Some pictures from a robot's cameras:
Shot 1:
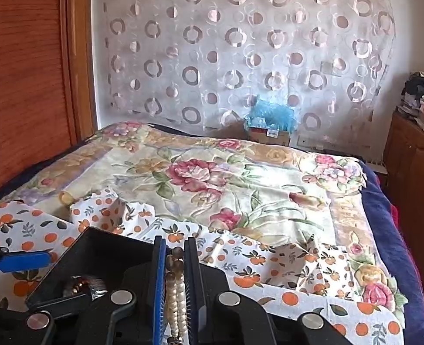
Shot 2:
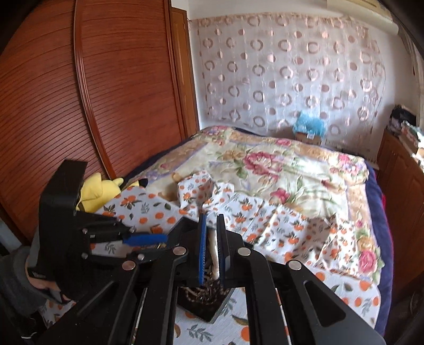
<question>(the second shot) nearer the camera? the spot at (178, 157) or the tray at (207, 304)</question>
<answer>tray at (207, 304)</answer>
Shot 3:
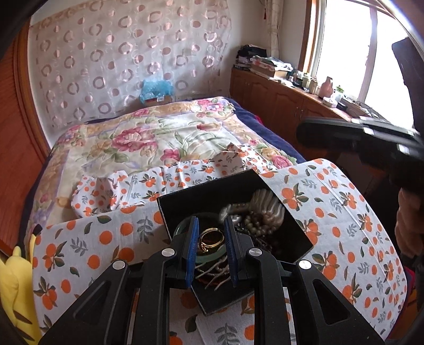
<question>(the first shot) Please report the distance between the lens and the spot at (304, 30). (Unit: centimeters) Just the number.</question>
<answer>164</answer>
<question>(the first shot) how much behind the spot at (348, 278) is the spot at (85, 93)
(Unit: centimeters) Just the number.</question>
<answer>136</answer>
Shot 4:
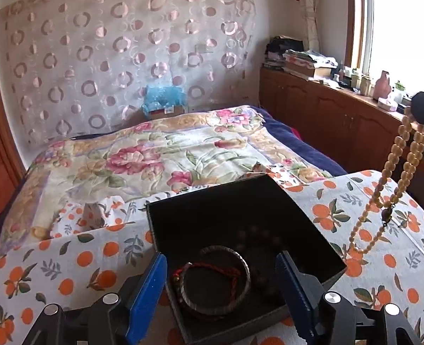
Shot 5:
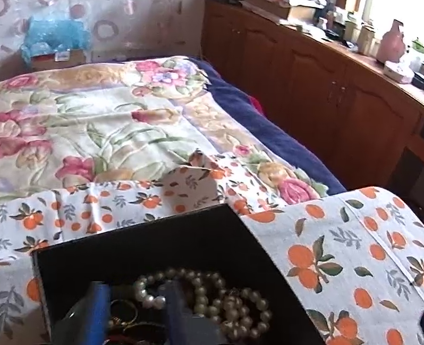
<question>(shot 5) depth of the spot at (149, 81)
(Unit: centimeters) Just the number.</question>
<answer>120</answer>
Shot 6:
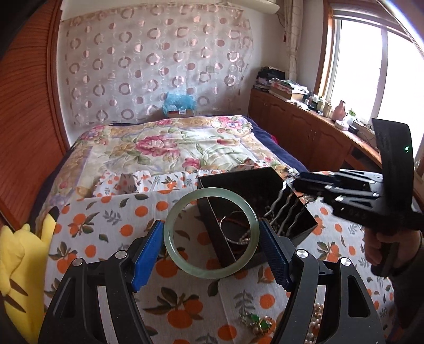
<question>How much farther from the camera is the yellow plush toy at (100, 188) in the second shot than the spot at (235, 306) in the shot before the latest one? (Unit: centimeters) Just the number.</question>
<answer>39</answer>
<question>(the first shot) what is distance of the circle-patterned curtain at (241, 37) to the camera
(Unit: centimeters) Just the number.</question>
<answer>177</answer>
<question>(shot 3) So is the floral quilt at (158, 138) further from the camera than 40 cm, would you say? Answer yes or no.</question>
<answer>yes</answer>
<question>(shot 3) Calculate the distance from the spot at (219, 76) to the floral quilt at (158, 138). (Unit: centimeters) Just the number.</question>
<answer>145</answer>
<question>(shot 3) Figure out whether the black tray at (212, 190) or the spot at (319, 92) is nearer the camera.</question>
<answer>black tray at (212, 190)</answer>
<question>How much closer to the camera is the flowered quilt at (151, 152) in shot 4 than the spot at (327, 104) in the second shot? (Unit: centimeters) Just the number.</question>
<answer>30</answer>
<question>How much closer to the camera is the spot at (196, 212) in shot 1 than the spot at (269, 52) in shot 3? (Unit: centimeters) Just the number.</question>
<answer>54</answer>
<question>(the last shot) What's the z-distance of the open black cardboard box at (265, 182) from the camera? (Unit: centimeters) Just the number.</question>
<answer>26</answer>
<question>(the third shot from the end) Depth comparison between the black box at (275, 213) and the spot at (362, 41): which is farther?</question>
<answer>spot at (362, 41)</answer>
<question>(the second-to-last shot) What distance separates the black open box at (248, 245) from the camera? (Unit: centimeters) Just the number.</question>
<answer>20</answer>
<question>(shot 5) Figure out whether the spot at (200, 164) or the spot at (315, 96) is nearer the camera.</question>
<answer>spot at (200, 164)</answer>
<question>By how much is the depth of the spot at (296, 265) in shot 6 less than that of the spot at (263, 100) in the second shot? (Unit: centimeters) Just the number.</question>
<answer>162</answer>
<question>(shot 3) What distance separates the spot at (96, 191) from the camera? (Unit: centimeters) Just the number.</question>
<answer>50</answer>
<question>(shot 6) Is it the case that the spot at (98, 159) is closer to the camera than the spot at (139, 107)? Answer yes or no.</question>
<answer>yes</answer>
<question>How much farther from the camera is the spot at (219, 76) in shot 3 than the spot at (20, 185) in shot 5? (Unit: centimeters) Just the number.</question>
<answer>112</answer>
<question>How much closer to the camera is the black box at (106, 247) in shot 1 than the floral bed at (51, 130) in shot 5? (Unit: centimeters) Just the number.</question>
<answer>54</answer>
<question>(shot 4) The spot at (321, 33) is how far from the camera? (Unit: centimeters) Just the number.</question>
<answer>156</answer>
